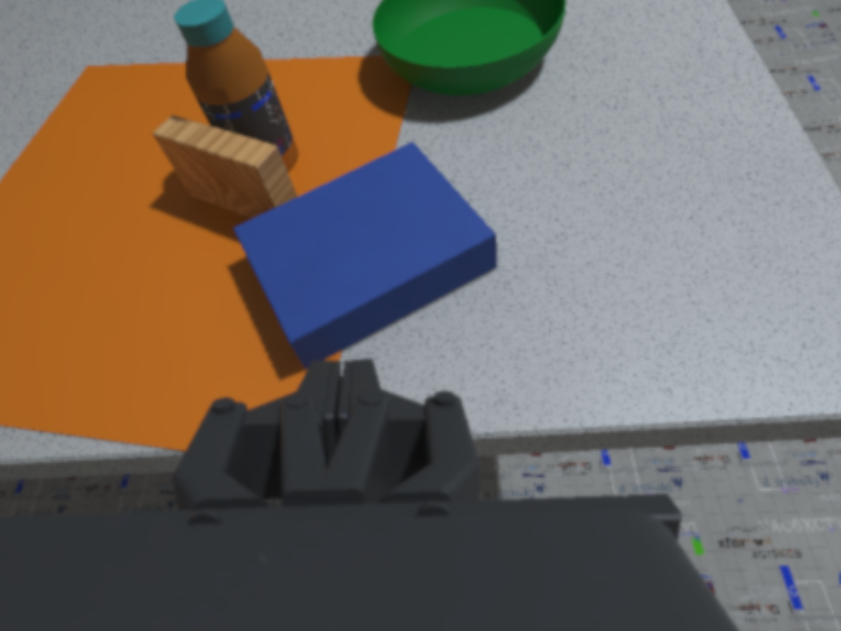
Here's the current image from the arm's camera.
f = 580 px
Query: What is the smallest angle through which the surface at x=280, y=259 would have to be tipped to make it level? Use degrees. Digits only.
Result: 0
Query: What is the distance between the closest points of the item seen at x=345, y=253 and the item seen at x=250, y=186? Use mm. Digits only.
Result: 7
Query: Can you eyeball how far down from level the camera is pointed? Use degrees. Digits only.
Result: 56
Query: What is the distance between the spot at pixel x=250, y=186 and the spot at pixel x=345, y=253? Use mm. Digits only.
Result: 83
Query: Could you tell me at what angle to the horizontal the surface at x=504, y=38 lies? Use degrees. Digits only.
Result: 0
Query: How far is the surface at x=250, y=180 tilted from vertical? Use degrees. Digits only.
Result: 0
